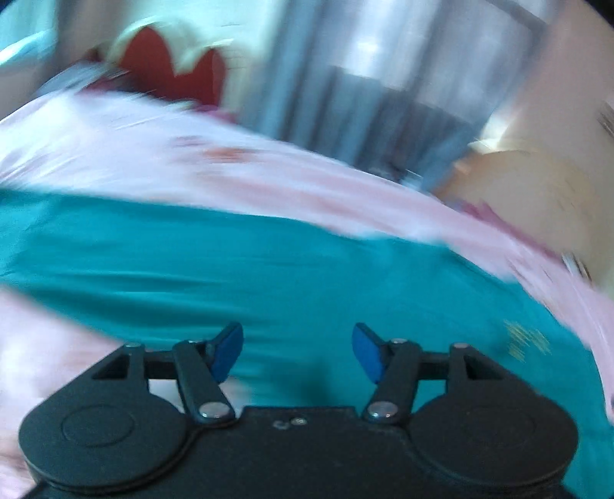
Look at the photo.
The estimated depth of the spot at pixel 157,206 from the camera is 24 centimeters.
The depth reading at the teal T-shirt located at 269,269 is 22 centimeters.
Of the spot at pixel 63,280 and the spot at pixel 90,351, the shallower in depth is the spot at pixel 90,351.
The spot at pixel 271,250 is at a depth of 24 centimeters.
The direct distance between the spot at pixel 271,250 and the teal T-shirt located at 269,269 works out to 2 centimeters.
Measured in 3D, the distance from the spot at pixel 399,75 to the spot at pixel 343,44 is 32 centimeters.
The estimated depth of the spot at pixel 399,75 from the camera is 111 centimeters.
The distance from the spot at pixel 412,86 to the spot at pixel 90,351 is 152 centimeters.
